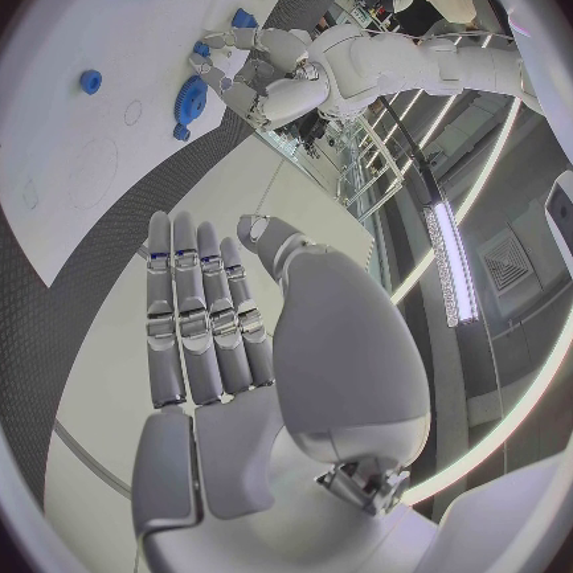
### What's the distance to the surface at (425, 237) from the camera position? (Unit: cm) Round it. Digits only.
175

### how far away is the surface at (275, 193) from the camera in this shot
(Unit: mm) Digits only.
1040

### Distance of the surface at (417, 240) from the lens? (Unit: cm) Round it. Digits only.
186

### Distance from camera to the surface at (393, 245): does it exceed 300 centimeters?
No

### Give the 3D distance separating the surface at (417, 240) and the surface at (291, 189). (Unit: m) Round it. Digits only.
1.82

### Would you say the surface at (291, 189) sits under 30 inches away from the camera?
No

